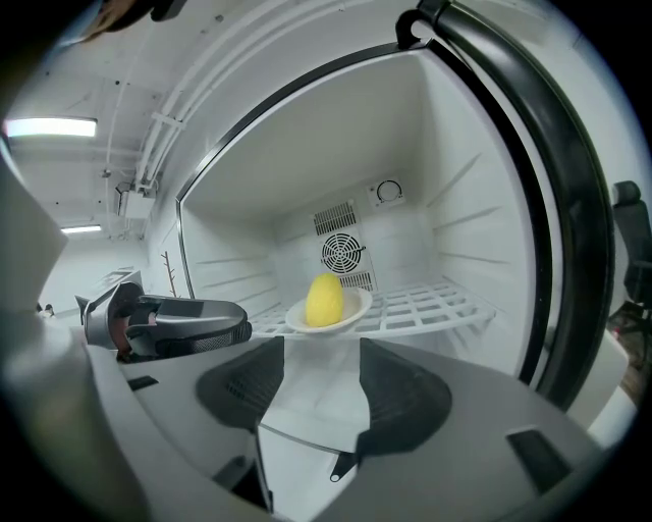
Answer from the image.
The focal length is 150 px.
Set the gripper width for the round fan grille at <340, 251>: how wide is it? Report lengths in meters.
0.080
